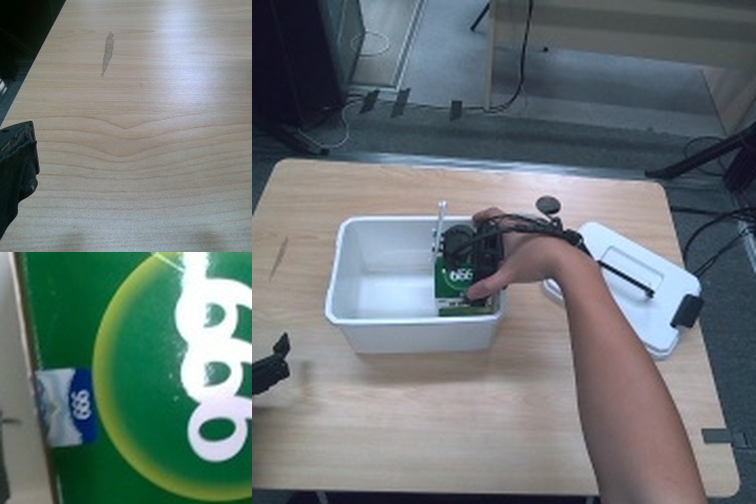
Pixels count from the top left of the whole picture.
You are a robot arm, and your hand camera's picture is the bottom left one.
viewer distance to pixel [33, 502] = 179 mm
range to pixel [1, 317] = 171 mm
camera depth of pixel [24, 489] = 178 mm
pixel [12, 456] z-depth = 176 mm
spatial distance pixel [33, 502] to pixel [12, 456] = 18 mm
